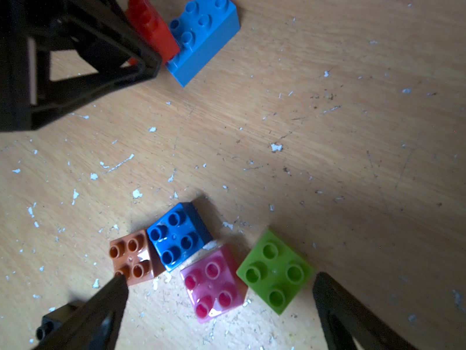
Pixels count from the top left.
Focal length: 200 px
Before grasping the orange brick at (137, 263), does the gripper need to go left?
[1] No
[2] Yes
[2] Yes
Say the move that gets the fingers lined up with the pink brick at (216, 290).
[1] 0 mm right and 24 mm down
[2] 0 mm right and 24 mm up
[1] 0 mm right and 24 mm down
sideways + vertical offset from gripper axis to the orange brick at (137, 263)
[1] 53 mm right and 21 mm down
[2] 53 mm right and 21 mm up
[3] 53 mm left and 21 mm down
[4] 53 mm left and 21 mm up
[3] 53 mm left and 21 mm down
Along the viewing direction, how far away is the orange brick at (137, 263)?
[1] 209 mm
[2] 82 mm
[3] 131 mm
[3] 131 mm
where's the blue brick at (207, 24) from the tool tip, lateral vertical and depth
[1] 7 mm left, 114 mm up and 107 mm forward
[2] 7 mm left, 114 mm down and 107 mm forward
[1] 7 mm left, 114 mm up and 107 mm forward
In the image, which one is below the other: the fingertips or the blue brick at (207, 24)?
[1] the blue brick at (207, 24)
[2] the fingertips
[2] the fingertips
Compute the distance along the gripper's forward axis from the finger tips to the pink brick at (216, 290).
14 mm
